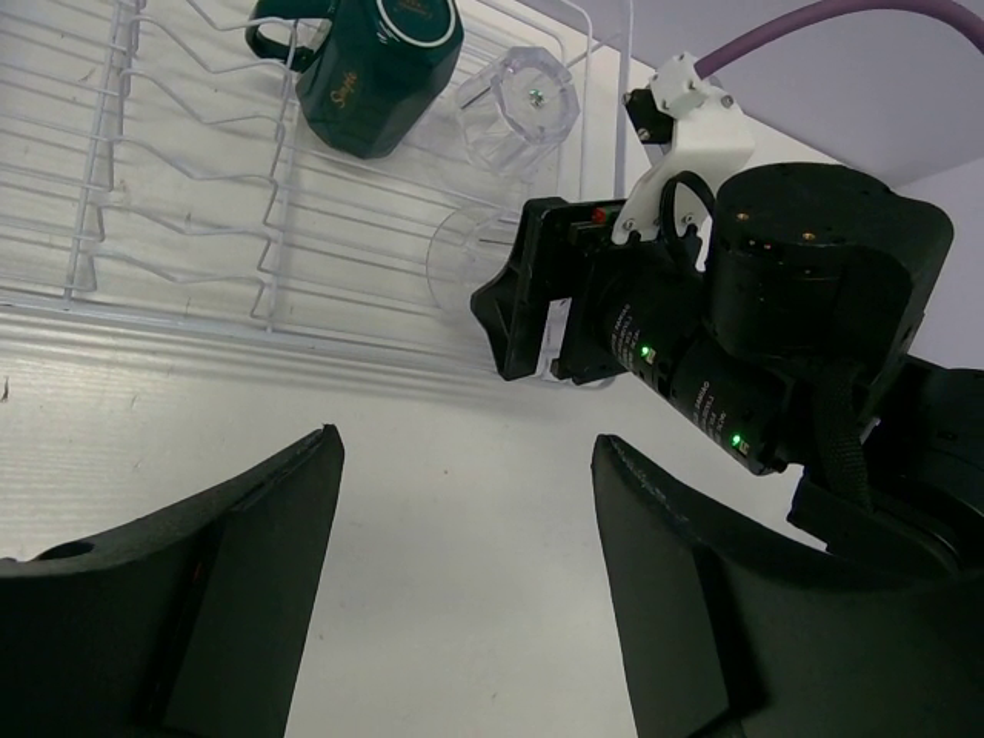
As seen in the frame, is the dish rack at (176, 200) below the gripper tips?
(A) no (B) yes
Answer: (A)
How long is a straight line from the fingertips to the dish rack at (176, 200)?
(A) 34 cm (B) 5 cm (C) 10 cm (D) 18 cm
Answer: (A)
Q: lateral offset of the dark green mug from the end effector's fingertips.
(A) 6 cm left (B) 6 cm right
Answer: (A)
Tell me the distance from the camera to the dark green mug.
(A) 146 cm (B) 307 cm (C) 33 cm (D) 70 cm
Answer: (C)
